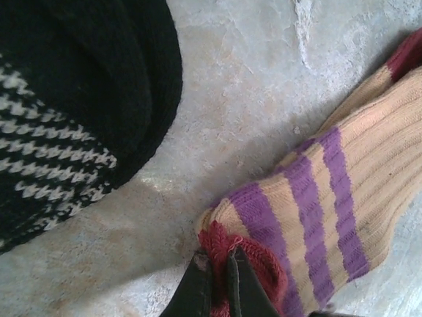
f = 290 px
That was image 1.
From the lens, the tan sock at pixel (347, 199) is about 132mm away.
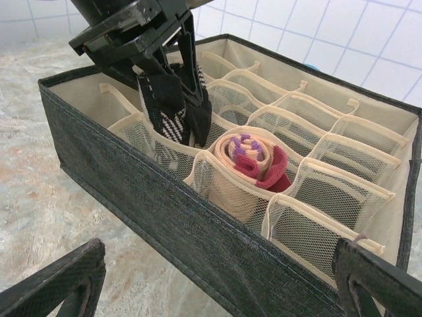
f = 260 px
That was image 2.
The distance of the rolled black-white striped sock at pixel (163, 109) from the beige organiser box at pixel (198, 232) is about 108mm.
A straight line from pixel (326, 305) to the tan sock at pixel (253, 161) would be 113mm long.
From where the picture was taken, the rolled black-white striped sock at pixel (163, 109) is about 223mm away.
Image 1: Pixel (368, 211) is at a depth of 145mm.
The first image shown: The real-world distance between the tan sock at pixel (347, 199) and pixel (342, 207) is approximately 5mm.
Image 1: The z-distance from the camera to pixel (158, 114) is 64mm.
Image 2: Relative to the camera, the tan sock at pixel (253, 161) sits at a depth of 214mm.
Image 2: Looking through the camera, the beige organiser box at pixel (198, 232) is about 179mm away.
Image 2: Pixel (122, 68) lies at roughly 215mm from the camera.
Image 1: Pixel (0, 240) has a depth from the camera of 62mm.
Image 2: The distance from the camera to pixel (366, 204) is 250mm.
